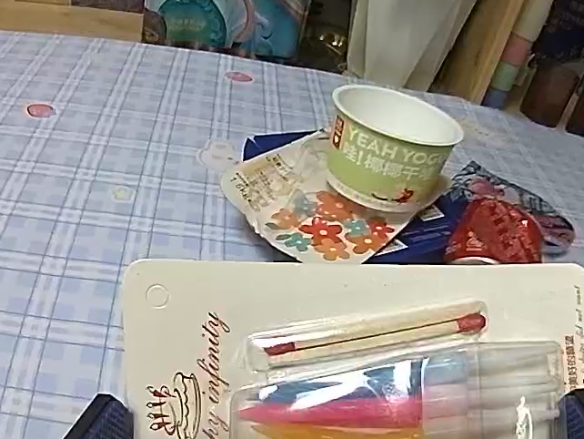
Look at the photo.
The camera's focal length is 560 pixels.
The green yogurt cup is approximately 2.9 inches in width.
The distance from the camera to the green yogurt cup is 12.7 inches.
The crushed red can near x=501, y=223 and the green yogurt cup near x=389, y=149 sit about 5.0 inches from each other.
